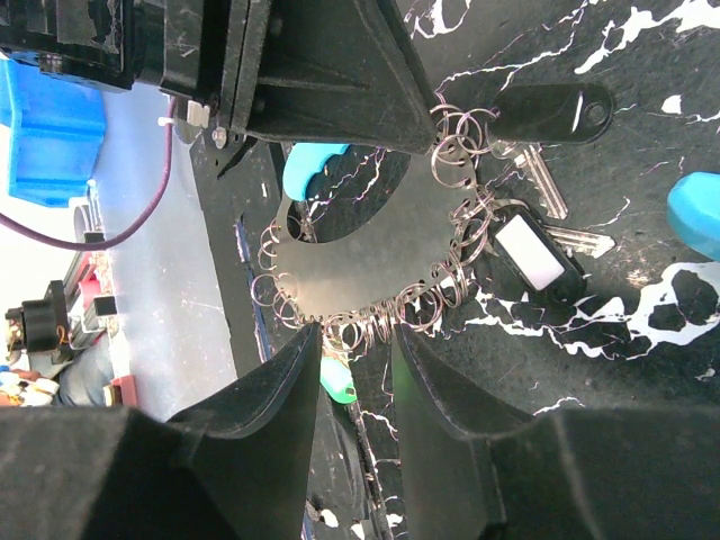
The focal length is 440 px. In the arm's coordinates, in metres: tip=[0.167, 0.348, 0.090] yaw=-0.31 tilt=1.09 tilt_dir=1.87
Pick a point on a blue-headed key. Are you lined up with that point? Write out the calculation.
Blue-headed key: pixel (308, 158)
Going straight down, the gripper lands at: (479, 312)
Error right in the image ~ -0.119 m
Error up in the image ~ 0.087 m
Image right, in the arm's axes = (cos(yaw), sin(yaw)) = (cos(-0.31), sin(-0.31)) = (0.952, -0.305)
Image up, in the arm's axes = (-sin(yaw), cos(yaw)) = (0.305, 0.952)
Move = error right * image right + error up * image up = -0.119 * (0.952, -0.305) + 0.087 * (0.305, 0.952) = (-0.087, 0.119) m
New position = tip + move = (0.167, 0.348) + (-0.087, 0.119) = (0.080, 0.467) m
Length of the move = sqrt((-0.087)**2 + 0.119**2) = 0.147 m
Lined up (within 0.02 m)? 0.147 >= 0.02, so no
